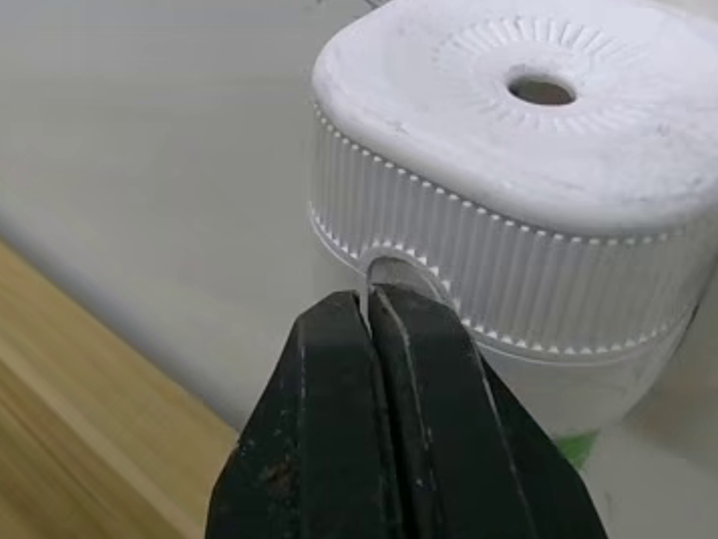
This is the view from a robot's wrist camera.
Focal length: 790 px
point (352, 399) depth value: 7.3 cm
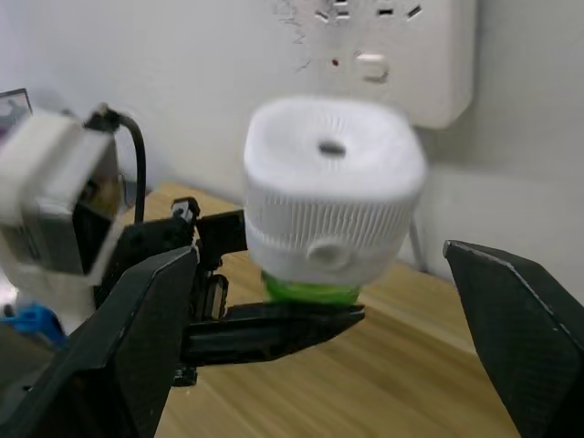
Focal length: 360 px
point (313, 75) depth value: 26.1 cm
